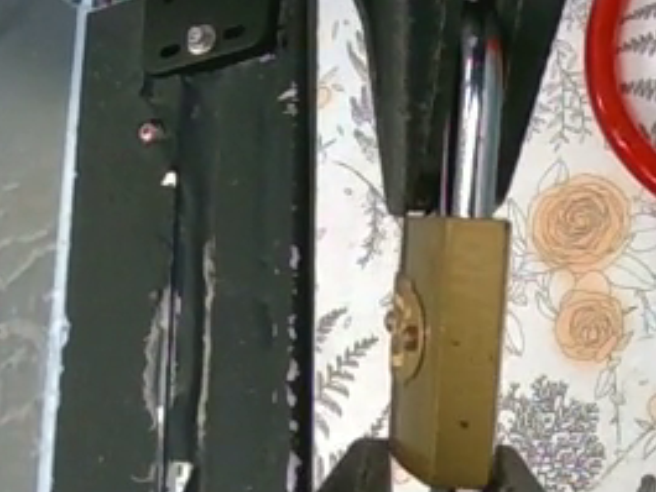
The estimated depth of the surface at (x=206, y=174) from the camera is 50 cm.
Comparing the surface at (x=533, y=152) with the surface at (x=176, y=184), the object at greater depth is the surface at (x=176, y=184).
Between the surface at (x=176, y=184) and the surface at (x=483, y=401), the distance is 39 cm.
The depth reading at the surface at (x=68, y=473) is 47 cm.
